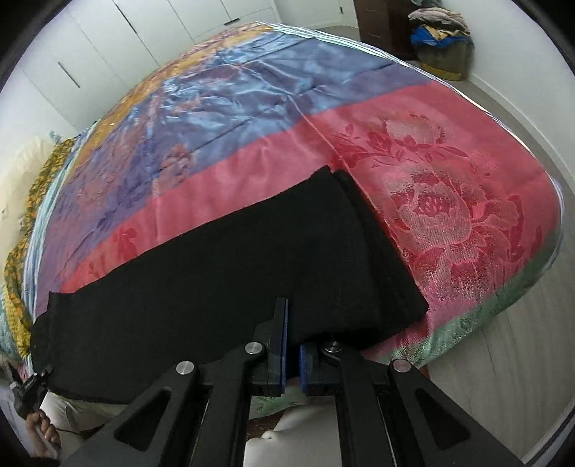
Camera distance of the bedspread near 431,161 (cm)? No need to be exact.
~15 cm.
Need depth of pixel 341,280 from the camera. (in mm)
~121 mm.
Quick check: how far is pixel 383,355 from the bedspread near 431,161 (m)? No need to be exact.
~0.16 m.
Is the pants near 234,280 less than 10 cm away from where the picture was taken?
No.
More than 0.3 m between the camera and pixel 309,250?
No.
